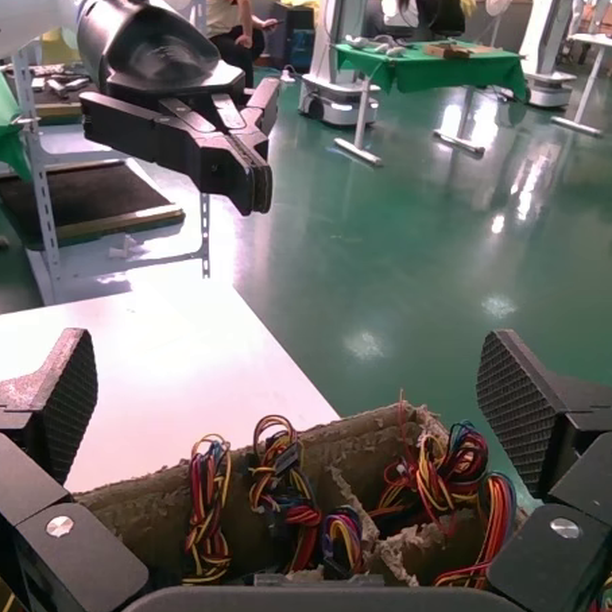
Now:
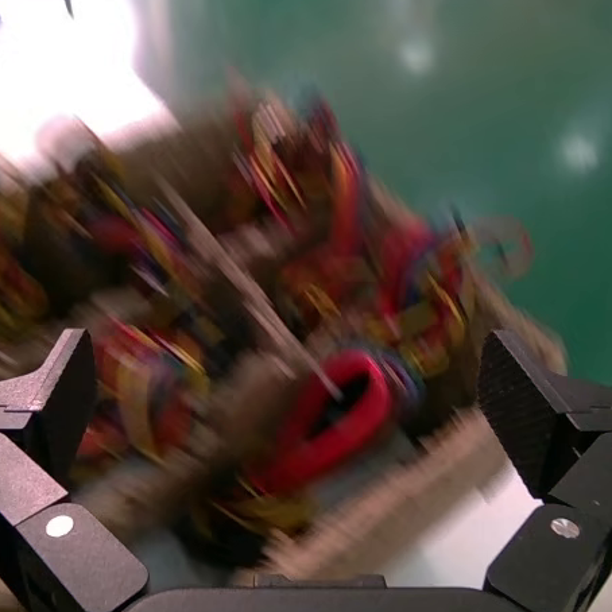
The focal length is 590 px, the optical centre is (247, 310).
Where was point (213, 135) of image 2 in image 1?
[376, 431]
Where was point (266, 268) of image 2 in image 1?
[422, 553]
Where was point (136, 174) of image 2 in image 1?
[316, 457]
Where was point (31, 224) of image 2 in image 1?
[236, 489]
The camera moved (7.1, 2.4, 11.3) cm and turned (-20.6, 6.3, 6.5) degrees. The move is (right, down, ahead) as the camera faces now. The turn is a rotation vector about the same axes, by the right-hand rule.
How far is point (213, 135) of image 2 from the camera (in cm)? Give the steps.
In image 1: (376, 431)
Lens distortion: small
Corrected for the turn = (376, 431) rotated by (20.6, -6.3, -6.5) degrees = (309, 205)
Disparity in x = 309 - 213 = 96 px
Pixels from centre = 309 - 247 = 62 px
Depth = (focal length * move right - pixels from centre * move ahead) / disparity = (590 * 7.1 - 62 * 11.3) / 96 = (4189 - 700.6) / 96 = 3488.4 / 96 = 36.3 cm
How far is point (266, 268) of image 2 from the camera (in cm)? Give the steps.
In image 1: (422, 553)
Lens distortion: small
Corrected for the turn = (422, 553) rotated by (20.6, -6.3, -6.5) degrees = (356, 310)
Disparity in x = 356 - 266 = 90 px
Pixels from centre = 356 - 247 = 109 px
Depth = (focal length * move right - pixels from centre * move ahead) / disparity = (590 * 7.1 - 109 * 11.3) / 90 = (4189 - 1231.7) / 90 = 2957.3 / 90 = 32.9 cm
